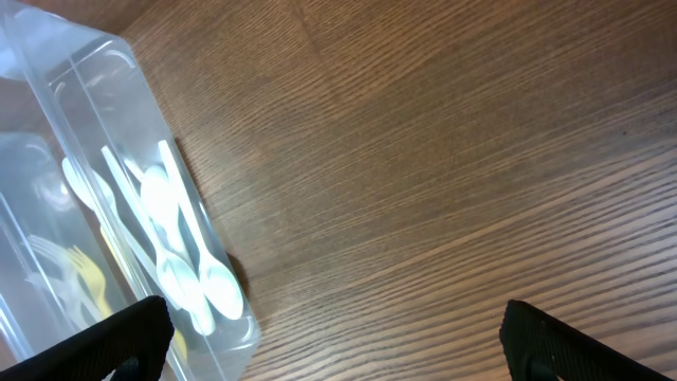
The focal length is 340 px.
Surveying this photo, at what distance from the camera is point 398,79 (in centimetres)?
23.4

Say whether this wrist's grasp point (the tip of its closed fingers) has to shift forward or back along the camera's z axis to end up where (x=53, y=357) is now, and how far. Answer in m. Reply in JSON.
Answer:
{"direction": "back", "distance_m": 0.034}

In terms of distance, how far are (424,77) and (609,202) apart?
0.143 metres

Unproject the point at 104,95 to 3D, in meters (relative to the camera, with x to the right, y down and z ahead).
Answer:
(-0.202, -0.081, 0.297)

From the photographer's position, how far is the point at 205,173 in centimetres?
28.8

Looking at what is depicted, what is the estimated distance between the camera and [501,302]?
248mm

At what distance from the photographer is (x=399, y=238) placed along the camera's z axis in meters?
0.258

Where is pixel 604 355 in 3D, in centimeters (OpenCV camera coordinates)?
(5.0, 3.1, 6.3)

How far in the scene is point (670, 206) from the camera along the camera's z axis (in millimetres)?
210

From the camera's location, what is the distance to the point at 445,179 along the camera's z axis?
0.789ft

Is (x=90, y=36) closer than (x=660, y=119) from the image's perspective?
No

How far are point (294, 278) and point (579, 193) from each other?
8.52 inches

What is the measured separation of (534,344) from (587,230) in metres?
0.188

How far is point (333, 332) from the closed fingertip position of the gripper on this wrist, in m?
0.214

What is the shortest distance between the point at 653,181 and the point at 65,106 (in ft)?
1.503

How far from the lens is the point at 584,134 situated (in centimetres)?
21.3

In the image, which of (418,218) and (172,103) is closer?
(418,218)

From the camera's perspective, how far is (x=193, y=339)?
32.9 centimetres

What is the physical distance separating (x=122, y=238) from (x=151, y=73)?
0.520ft

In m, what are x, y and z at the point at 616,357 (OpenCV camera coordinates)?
(0.052, 0.031, 0.063)

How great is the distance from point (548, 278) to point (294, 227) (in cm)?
18.9

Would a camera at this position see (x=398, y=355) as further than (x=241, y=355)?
No

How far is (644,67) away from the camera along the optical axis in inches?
7.80

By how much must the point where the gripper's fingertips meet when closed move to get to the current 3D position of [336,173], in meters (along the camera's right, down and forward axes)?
(0.001, -0.047, 0.164)

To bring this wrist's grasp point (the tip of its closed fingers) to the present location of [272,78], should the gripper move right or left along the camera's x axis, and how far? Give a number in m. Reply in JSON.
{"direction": "left", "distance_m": 0.047}
